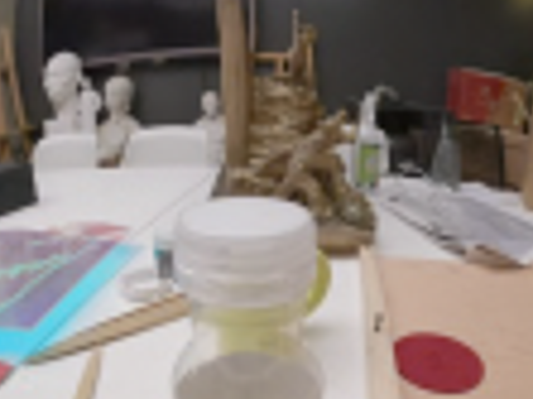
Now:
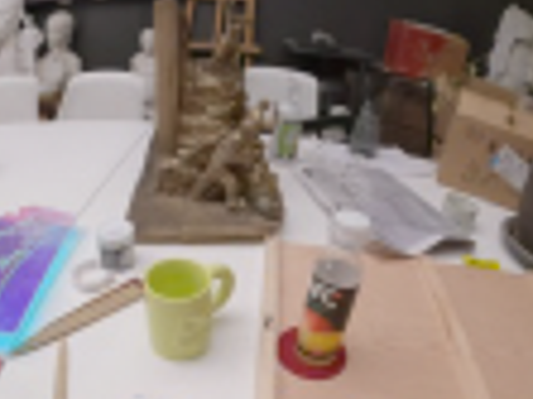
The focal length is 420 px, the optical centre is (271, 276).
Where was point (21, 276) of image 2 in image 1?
[55, 278]
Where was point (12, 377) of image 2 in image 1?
[21, 386]
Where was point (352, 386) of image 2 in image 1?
[498, 394]
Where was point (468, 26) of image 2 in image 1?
[521, 69]
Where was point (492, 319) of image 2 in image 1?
out of view
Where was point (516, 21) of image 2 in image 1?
out of view
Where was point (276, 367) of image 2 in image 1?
[396, 376]
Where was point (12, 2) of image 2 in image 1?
[68, 64]
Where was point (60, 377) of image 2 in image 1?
[83, 391]
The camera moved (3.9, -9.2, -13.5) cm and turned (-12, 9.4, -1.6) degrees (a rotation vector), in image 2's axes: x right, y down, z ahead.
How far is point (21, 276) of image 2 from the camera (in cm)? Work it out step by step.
Same point in image 1: (55, 278)
Lens distortion: too large to triangulate
Estimated depth ≈ 51.1 cm
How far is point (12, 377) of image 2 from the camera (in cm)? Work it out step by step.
Same point in image 1: (21, 386)
Lens distortion: too large to triangulate
Estimated depth ≈ 41.7 cm
